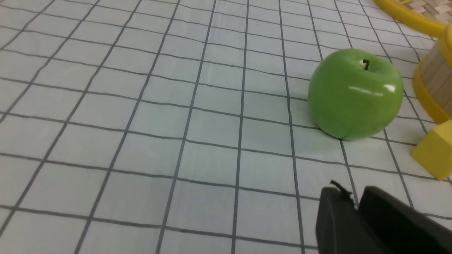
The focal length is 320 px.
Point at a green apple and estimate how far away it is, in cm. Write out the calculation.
Location: (355, 94)
Edges: (311, 77), (396, 113)
Span in pixels = sqrt((396 - 311)^2 + (113 - 77)^2) = 92 px
Real span ≈ 7.7 cm
Depth = focal length * real span / span in pixels = 320 * 7.7 / 92 = 26.8 cm
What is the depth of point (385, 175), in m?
0.278
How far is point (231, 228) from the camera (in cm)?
22.0
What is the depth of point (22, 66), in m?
0.306
